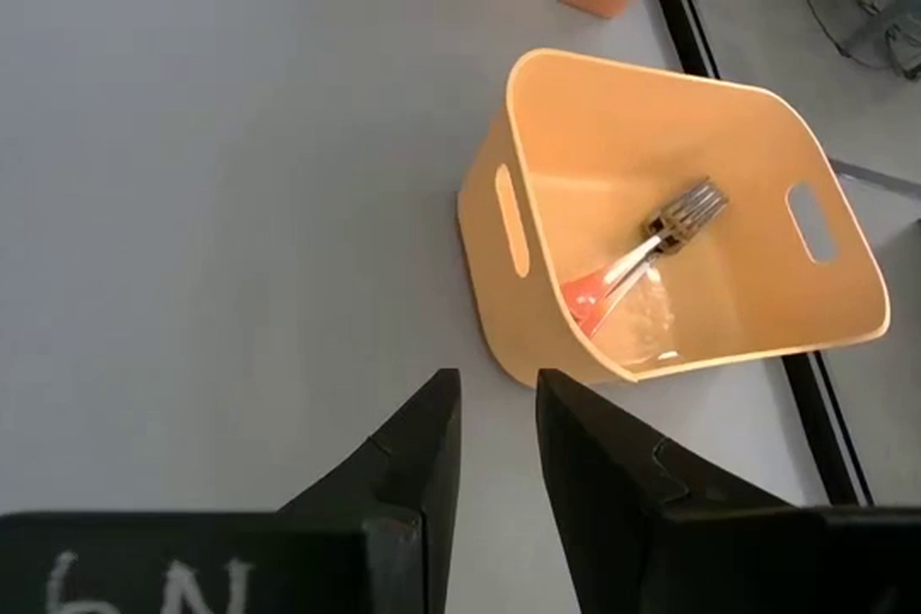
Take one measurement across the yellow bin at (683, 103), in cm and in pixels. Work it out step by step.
Physical size ≈ 16.3 cm
Opposite edges: (640, 66), (692, 369)
Size in pixels = √((692 − 640)² + (369 − 66)²) = 307 px
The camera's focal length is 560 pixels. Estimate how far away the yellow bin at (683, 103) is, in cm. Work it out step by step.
Distance = focal length × physical size / size in pixels = 560 × 16.3 / 307 = 29.7 cm
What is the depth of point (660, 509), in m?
0.061
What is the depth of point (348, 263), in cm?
25.1
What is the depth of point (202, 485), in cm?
19.5
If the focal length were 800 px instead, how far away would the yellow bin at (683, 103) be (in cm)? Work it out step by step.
Distance = focal length × physical size / size in pixels = 800 × 16.3 / 307 = 42.5 cm
